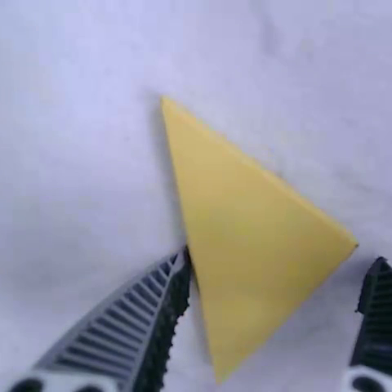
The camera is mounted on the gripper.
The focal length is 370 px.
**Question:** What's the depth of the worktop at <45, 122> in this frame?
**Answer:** About 114 mm.

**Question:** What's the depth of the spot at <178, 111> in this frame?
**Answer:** About 108 mm.

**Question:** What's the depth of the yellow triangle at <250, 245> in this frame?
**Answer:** About 116 mm.

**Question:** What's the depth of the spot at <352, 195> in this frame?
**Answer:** About 113 mm.

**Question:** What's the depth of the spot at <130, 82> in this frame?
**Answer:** About 108 mm.

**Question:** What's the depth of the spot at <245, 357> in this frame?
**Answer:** About 132 mm.

